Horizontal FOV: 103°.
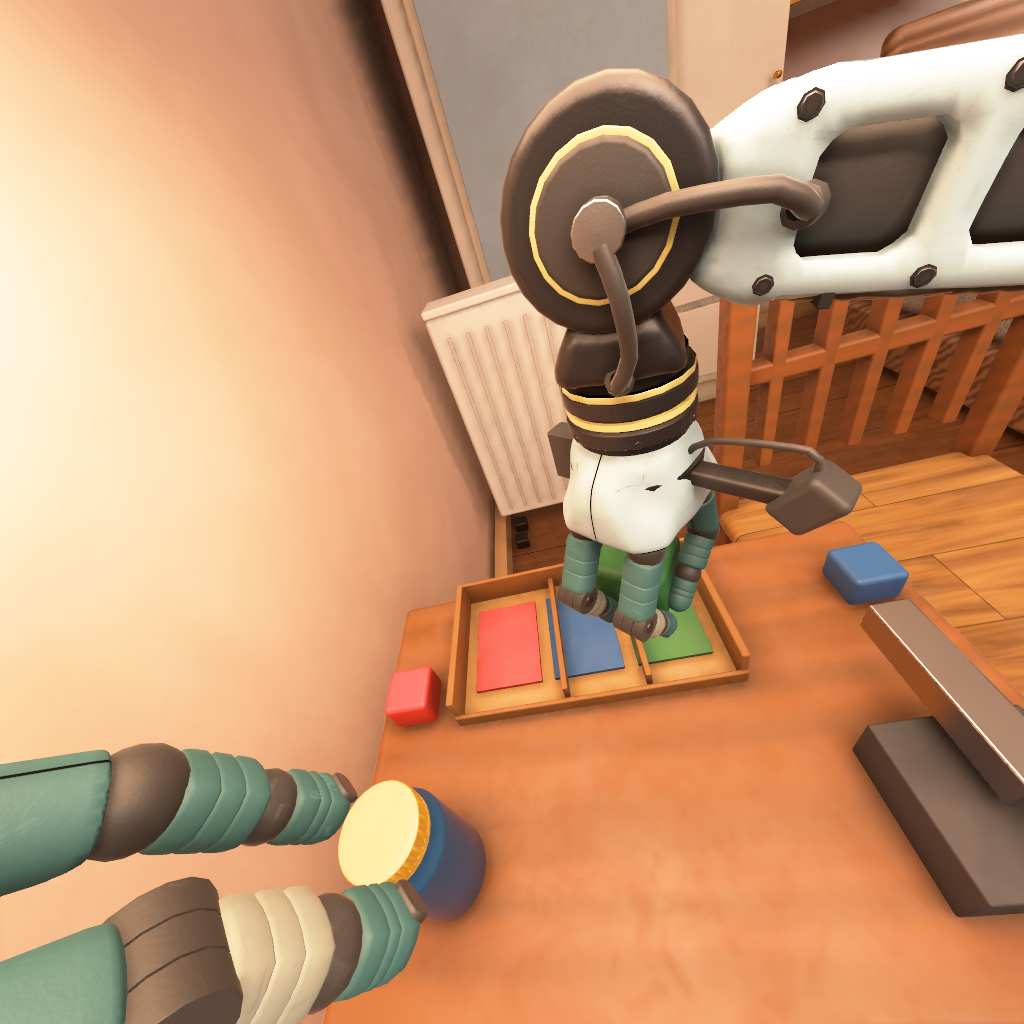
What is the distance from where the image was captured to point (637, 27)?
51.48 inches

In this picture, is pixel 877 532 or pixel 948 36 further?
pixel 948 36

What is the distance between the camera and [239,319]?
544mm

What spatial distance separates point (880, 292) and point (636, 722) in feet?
1.269

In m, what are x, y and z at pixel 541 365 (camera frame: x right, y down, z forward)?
(0.092, -0.457, 1.262)

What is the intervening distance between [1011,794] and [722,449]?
68.7cm

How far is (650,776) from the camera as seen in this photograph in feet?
1.184

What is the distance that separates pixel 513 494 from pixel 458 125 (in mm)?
1329

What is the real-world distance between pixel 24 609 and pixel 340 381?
0.590 metres

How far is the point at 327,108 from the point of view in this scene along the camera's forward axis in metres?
1.037

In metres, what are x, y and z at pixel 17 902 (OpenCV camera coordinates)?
(-0.296, 0.234, 0.243)

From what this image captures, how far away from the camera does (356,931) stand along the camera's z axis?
7.9 centimetres

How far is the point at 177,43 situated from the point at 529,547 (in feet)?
5.006

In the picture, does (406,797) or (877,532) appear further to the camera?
(877,532)

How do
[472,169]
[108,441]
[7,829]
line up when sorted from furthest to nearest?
[472,169] → [108,441] → [7,829]

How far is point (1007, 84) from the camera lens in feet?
0.298

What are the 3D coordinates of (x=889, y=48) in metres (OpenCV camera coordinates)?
(1.444, -1.773, 1.549)

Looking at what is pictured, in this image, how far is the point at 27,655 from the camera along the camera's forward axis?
0.890 feet

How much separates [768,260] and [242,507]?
1.752 feet

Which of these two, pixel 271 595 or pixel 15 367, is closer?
pixel 15 367

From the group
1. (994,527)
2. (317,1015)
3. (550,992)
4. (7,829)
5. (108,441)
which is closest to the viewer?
(7,829)

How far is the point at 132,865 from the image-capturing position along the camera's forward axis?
300 millimetres

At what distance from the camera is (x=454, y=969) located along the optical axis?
0.305m
